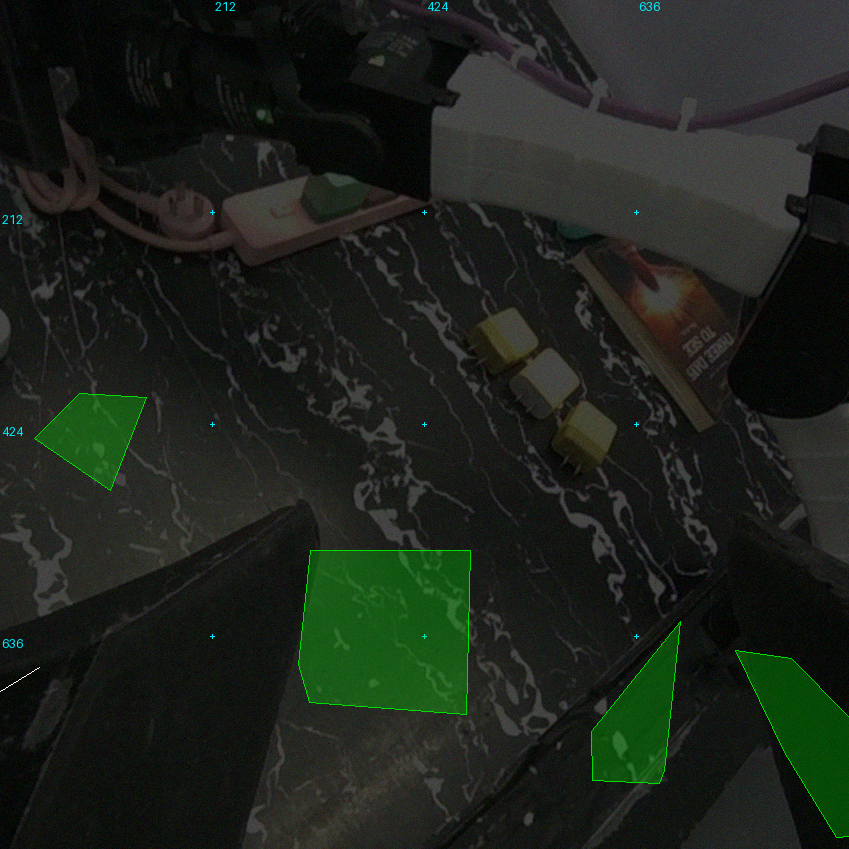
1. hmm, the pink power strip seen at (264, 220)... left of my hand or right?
Left.
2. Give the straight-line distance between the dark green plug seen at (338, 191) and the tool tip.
42.1 centimeters.
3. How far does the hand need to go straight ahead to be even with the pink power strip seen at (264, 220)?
34.8 centimeters.
